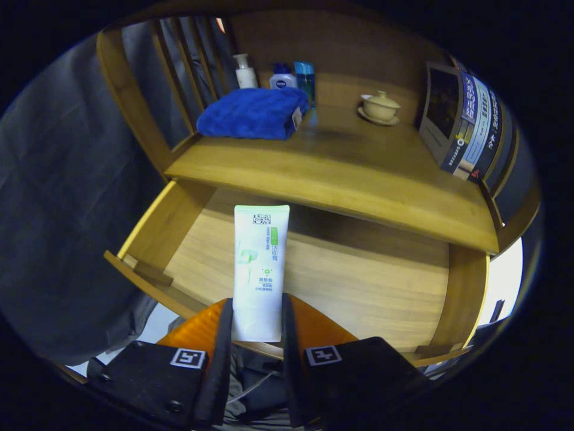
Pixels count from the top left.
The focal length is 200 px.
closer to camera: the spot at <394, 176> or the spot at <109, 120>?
The spot at <394, 176> sits closer.
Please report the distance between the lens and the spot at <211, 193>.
Around 0.372 meters.
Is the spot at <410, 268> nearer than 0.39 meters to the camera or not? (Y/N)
Y.
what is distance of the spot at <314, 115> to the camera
Close to 0.359 meters.
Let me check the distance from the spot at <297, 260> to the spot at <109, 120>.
The distance is about 0.864 meters.
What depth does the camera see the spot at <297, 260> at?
About 0.276 meters from the camera.
